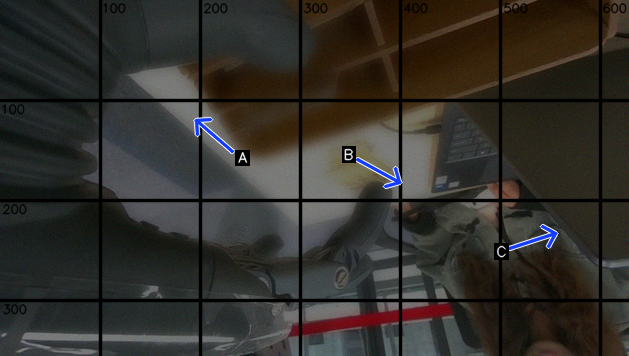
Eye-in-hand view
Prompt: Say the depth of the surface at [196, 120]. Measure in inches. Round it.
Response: 15

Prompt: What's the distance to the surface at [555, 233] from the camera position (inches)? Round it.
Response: 28

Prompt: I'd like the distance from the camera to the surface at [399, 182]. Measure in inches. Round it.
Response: 21

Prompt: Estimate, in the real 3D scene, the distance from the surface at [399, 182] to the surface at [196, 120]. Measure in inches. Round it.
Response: 13

